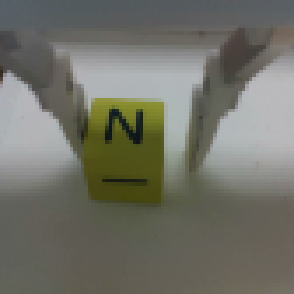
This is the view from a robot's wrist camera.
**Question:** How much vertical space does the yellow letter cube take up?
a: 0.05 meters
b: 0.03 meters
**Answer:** b

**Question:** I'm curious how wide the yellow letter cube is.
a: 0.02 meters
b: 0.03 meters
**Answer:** b

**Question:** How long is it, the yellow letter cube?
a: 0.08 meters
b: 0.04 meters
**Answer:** b

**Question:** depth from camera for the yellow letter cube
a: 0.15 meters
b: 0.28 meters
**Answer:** a

